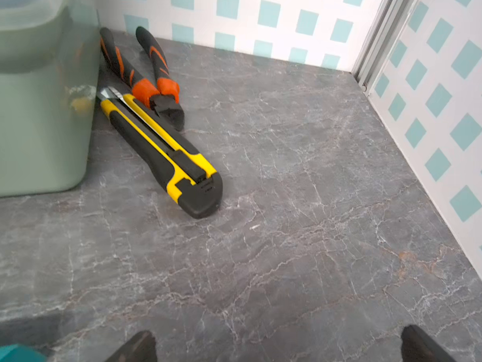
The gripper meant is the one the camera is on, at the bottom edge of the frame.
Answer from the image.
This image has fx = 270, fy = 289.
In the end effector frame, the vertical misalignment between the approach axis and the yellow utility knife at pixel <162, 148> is 0.029 meters up.
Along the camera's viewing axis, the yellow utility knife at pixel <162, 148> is 0.209 meters out.
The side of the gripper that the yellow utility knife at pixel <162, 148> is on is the left.
